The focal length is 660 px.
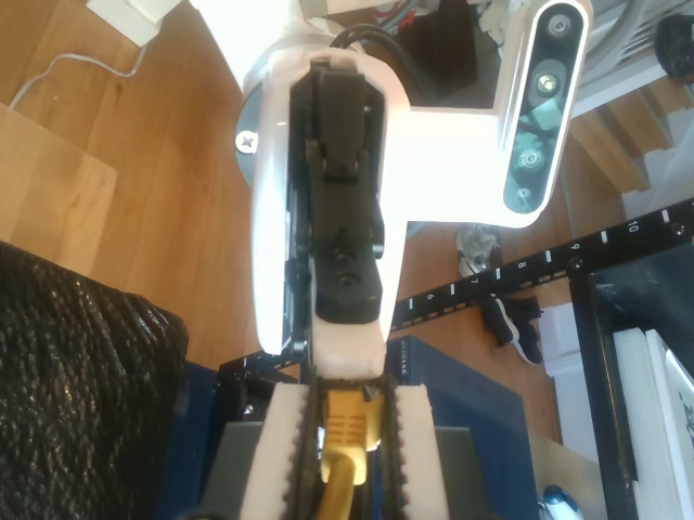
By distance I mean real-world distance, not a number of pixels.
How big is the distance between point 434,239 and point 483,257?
0.305 m

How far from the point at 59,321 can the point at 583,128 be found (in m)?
3.443

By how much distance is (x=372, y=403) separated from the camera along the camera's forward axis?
5.31 inches

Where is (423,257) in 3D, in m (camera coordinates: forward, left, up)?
(3.018, -0.314, 0.000)

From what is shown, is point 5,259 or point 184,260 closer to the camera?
point 5,259

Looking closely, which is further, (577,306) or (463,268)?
(463,268)

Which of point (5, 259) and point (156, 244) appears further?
point (156, 244)

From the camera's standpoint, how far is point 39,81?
1.693 meters

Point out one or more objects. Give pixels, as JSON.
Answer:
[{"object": "yellow plug", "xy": [349, 420]}]

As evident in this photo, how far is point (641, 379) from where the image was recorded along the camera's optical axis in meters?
0.482

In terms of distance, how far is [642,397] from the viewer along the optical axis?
1.556 feet

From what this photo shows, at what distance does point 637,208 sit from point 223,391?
3.517 m

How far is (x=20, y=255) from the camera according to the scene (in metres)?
0.549

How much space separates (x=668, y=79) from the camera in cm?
349.9

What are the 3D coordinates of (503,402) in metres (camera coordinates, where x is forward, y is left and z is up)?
(0.674, -0.151, -0.148)

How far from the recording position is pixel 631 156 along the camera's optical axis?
3.779 meters

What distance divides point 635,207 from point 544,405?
1.268 meters

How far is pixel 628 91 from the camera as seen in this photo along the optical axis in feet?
10.969
